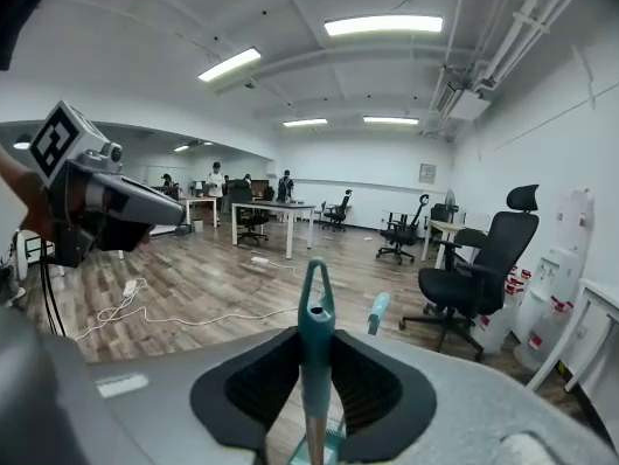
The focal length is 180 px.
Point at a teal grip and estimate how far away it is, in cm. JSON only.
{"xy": [318, 327], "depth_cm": 9.5}
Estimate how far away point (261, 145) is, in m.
5.042
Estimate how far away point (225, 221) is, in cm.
497.1
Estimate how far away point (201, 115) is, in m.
3.114
